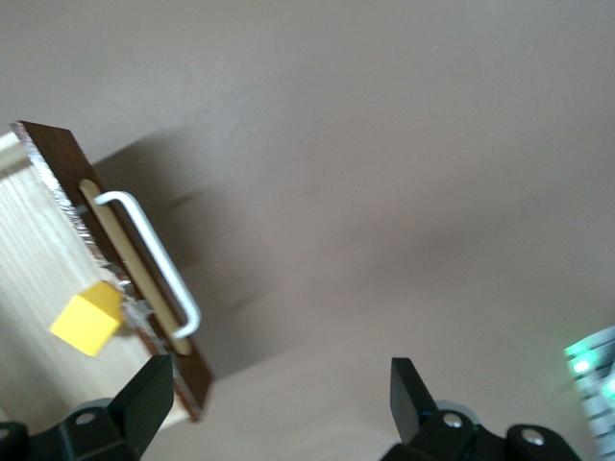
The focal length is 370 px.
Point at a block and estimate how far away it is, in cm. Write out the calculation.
Location: (89, 320)
Endpoints: (70, 301), (114, 334)
Size in pixels = √((114 - 70)² + (334 - 301)²) = 55 px
Real size ≈ 5.3 cm
Depth = focal length · real size / size in pixels = 370 · 5.3 / 55 = 35.7 cm
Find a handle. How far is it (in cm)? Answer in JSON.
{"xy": [162, 256], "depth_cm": 37.8}
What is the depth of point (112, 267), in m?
0.350
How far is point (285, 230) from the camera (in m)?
0.521
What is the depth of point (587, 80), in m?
0.481
